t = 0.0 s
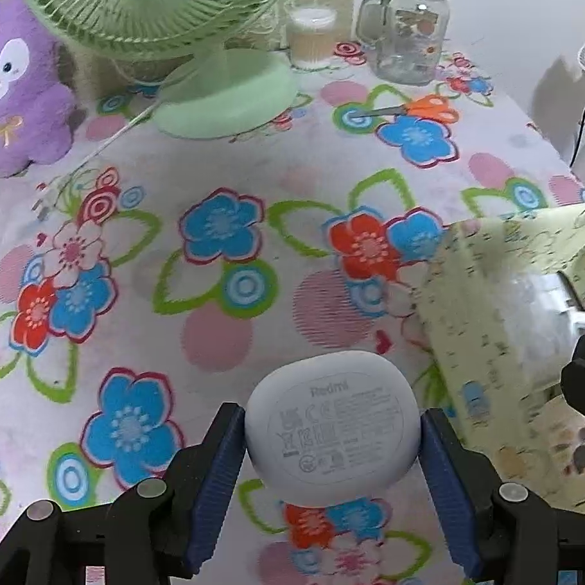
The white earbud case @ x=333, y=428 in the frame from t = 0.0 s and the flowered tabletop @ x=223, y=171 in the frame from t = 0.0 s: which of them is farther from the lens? flowered tabletop
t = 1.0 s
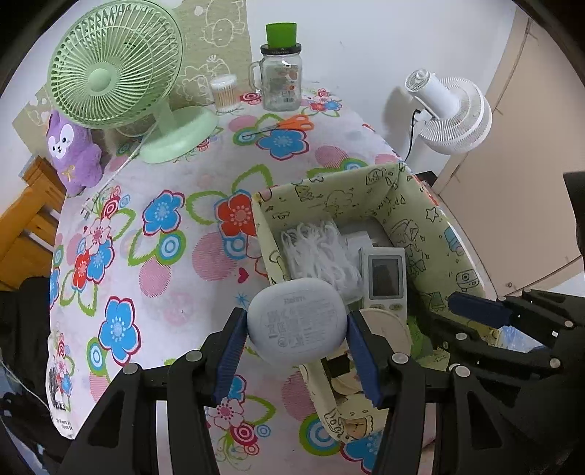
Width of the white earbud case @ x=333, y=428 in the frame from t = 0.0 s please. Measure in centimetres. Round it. 5
